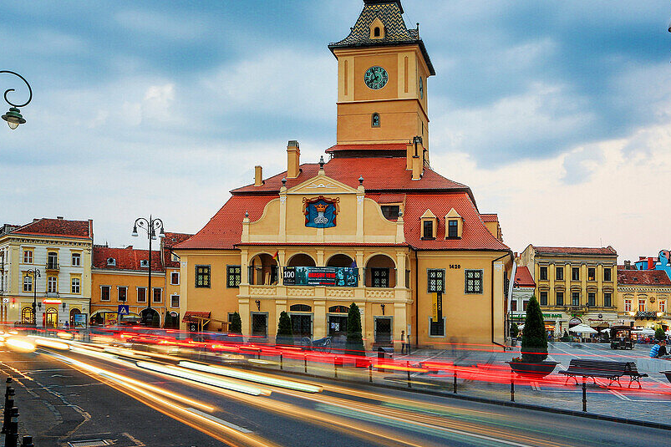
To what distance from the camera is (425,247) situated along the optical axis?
47.7 m

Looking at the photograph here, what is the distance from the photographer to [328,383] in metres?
25.5

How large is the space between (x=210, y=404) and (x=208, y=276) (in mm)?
34066

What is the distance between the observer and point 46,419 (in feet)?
55.1

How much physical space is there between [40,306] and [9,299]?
123 inches

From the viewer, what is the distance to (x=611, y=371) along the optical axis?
75.7 ft

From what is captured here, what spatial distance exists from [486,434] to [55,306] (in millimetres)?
73295

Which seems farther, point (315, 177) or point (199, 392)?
point (315, 177)

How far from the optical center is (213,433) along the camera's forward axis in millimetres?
14506

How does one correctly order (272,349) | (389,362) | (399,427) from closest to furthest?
(399,427) < (389,362) < (272,349)

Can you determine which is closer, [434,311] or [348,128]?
[434,311]

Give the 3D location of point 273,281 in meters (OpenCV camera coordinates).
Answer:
(-4.41, 4.13, 50.86)

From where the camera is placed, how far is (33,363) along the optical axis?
33.0 meters

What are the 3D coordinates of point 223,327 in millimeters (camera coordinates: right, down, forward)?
(-8063, 7535, 51527)

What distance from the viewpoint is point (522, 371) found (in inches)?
980

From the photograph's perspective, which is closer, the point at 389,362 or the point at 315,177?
the point at 389,362

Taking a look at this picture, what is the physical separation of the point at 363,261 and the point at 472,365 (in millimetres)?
16410

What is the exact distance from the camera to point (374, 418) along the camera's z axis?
16409mm

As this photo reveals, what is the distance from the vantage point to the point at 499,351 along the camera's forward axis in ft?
144

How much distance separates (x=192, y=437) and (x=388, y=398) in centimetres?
780

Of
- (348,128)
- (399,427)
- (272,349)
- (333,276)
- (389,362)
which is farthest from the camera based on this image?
(348,128)

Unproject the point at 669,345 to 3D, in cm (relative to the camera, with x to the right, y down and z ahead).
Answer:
(2437, 891, 5019)

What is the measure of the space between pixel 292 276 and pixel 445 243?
422 inches
